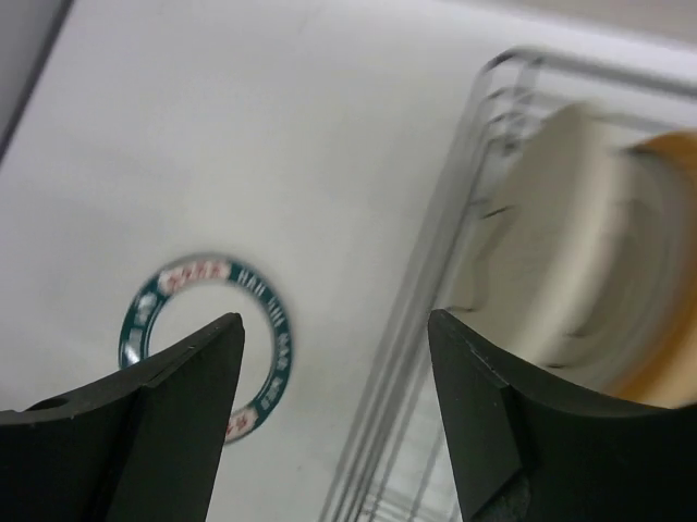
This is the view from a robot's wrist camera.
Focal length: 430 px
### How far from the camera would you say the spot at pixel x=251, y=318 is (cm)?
42cm

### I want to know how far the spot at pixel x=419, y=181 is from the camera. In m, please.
0.41m

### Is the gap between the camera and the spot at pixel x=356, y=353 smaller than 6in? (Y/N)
N

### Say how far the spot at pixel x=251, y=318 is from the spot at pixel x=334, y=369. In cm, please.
10cm

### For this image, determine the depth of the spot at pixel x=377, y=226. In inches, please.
16in

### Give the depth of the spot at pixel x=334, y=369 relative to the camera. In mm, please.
397mm

